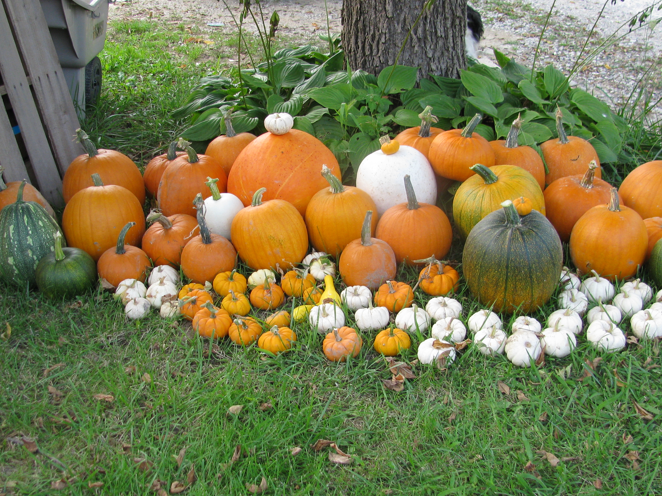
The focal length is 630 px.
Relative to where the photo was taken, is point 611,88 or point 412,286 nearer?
point 412,286

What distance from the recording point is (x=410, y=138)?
12.4 ft

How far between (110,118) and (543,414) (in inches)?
158

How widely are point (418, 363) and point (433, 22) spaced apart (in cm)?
248

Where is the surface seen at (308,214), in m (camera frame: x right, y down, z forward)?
(-0.12, -0.18, 3.42)

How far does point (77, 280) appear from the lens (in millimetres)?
3158

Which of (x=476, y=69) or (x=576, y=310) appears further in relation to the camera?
(x=476, y=69)

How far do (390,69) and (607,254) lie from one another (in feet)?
5.75

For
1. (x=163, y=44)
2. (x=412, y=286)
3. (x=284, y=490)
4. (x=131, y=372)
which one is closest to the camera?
(x=284, y=490)

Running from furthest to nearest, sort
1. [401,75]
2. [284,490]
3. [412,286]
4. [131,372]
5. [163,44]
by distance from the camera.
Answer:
[163,44] → [401,75] → [412,286] → [131,372] → [284,490]

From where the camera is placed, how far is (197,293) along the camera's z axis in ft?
10.1

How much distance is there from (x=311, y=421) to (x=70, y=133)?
8.90 feet

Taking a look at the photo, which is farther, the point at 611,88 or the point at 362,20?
the point at 611,88

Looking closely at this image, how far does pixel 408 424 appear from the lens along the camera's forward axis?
2503 mm

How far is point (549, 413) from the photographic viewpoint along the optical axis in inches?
99.2

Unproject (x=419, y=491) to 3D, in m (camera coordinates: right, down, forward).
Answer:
(0.31, 0.86, 2.22)

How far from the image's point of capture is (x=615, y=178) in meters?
4.14

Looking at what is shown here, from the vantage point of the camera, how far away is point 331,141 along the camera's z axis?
398 cm

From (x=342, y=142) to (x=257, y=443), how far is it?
2.13 metres

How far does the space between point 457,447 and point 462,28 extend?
2996mm

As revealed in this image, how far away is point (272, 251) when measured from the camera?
3259 mm

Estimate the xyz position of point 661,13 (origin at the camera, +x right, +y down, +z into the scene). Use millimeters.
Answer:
(3747, -2659, 7443)

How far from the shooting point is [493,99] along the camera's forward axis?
13.1 ft
